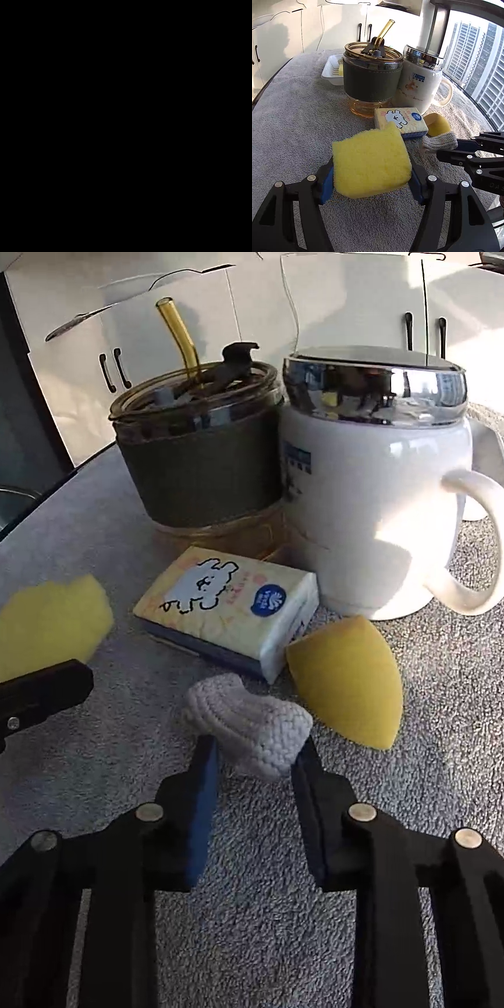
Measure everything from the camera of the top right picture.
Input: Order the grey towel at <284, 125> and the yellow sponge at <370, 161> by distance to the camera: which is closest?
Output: yellow sponge
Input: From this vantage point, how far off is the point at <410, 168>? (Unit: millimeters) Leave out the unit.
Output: 95
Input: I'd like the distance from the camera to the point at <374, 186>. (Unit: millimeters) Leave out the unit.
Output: 85
